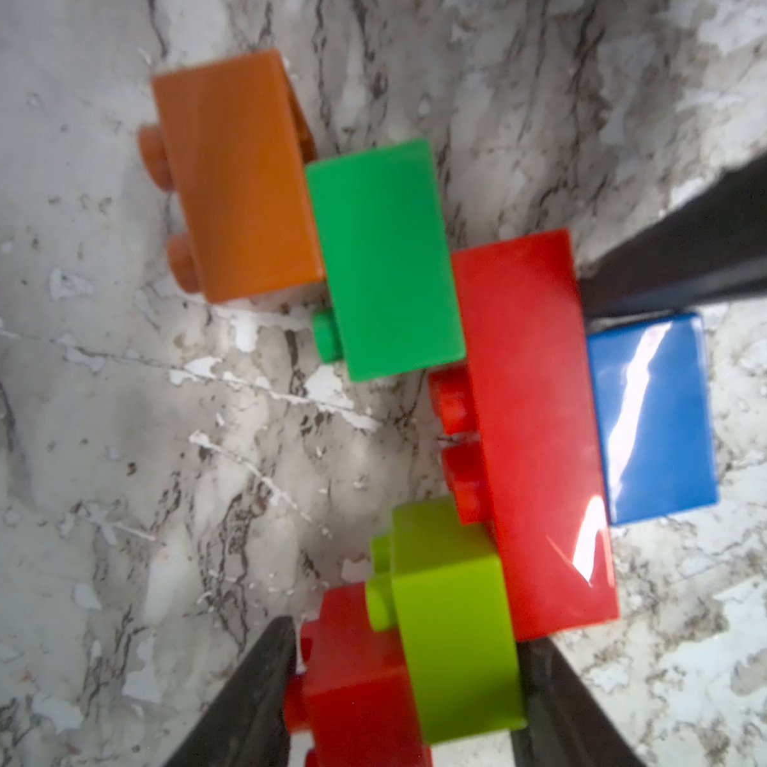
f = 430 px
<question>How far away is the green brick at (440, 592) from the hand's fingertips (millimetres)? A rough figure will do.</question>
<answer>31 mm</answer>
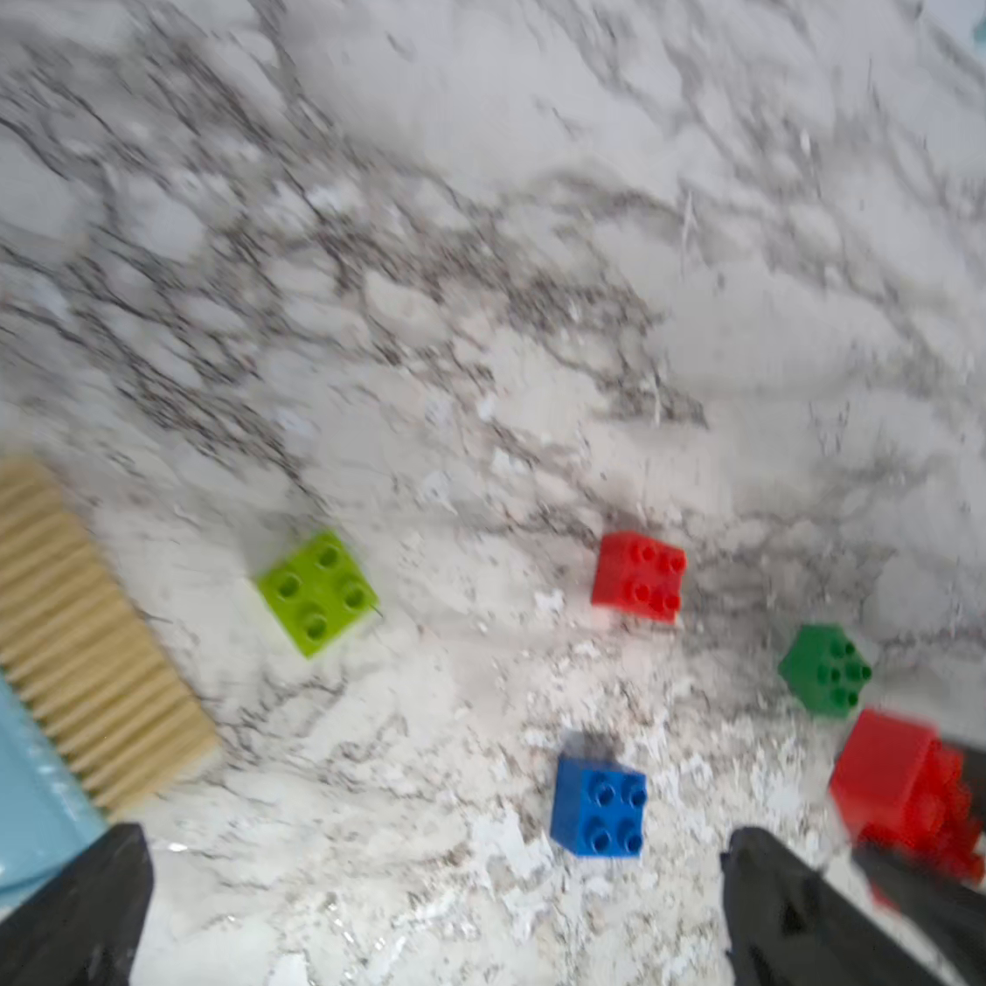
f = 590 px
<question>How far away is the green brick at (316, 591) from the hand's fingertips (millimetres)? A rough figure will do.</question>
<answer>121 mm</answer>
